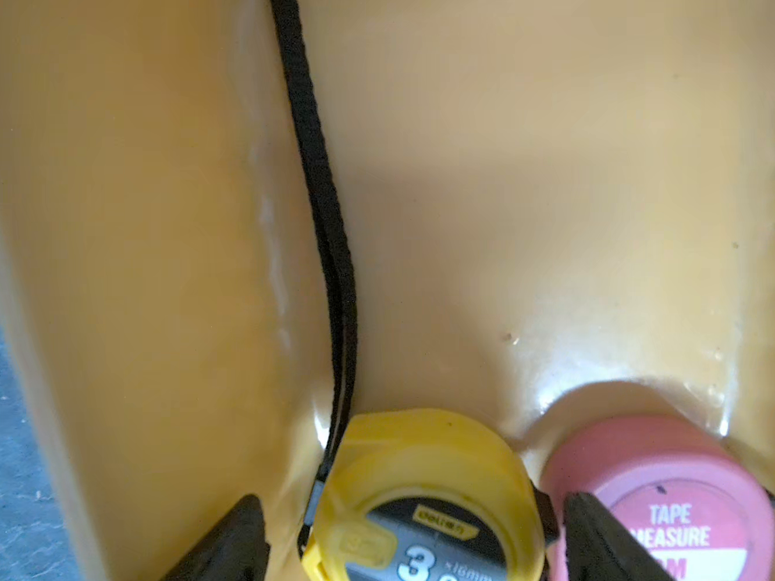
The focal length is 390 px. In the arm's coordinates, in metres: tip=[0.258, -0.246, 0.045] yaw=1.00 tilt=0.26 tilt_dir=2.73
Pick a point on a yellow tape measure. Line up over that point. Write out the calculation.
Yellow tape measure: at (428, 528)
Where the gripper would land: (409, 520)
Gap right in the picture: about 0.005 m
Gap up in the picture: about -0.002 m
Picture right, in the arm's axes = (cos(yaw), sin(yaw)) = (cos(1.00), sin(1.00)) = (0.540, 0.841)
Picture up, in the arm's axes = (-sin(yaw), cos(yaw)) = (-0.841, 0.540)
Move = gap right * picture right + gap up * picture up = 0.005 * (0.540, 0.841) + (-0.002) * (-0.841, 0.540) = (0.004, 0.003) m
New position = tip + move = (0.258, -0.246) + (0.004, 0.003) = (0.262, -0.243) m
Distance to move = sqrt(0.004^2 + 0.003^2) = 0.005 m
Lined up already (within 0.02 m)? 0.005 < 0.02, so yes
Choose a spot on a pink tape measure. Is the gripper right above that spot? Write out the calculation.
Pink tape measure: at (681, 523)
Where the gripper would land: (409, 520)
Gap right in the picture: about 0.070 m
Gap up in the picture: about -0.005 m
Picture right, in the arm's axes = (cos(yaw), sin(yaw)) = (cos(1.00), sin(1.00)) = (0.540, 0.841)
Picture up, in the arm's axes = (-sin(yaw), cos(yaw)) = (-0.841, 0.540)
Move = gap right * picture right + gap up * picture up = 0.070 * (0.540, 0.841) + (-0.005) * (-0.841, 0.540) = (0.042, 0.056) m
New position = tip + move = (0.258, -0.246) + (0.042, 0.056) = (0.300, -0.190) m
Distance to move = sqrt(0.042^2 + 0.056^2) = 0.070 m
Lined up (within 0.02 m)? 0.070 >= 0.02, so no
